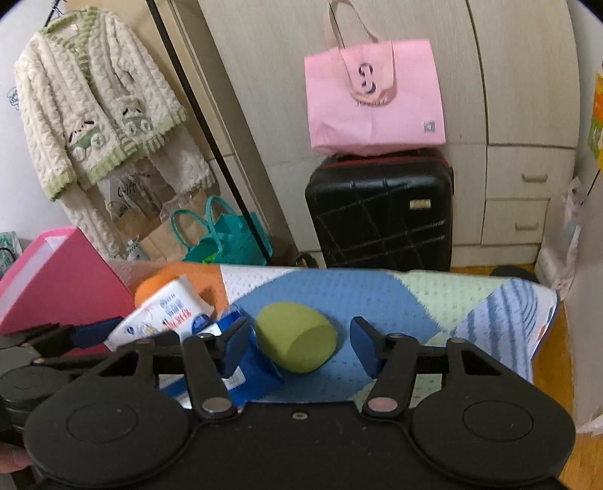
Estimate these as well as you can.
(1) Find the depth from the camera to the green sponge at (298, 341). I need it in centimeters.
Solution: Around 14.4 cm.
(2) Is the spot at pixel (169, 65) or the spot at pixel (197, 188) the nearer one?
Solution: The spot at pixel (169, 65) is closer.
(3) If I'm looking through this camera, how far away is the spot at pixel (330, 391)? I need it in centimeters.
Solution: It's 14.8 cm away.
